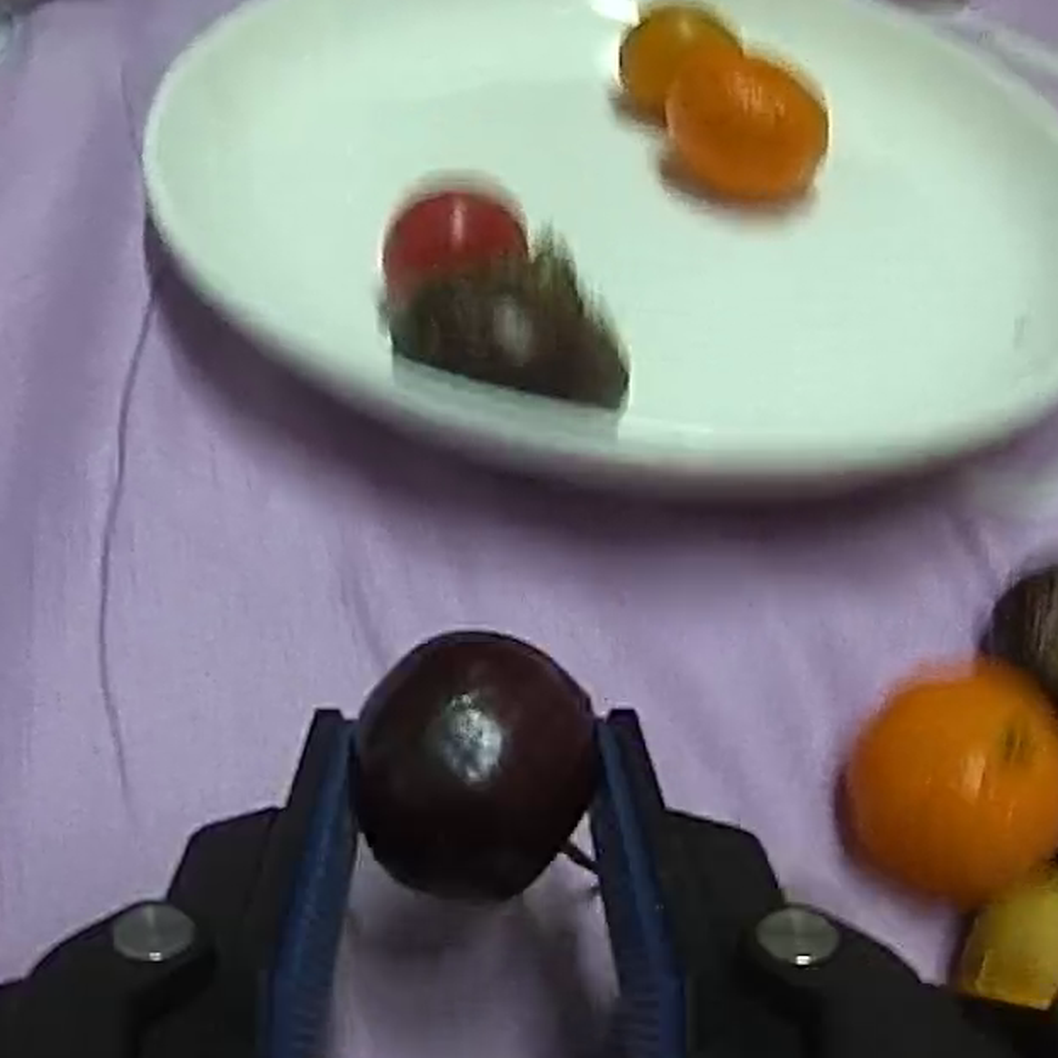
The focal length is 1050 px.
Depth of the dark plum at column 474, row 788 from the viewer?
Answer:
Roughly 4.1 in.
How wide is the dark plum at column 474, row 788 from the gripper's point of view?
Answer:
1.1 in, roughly.
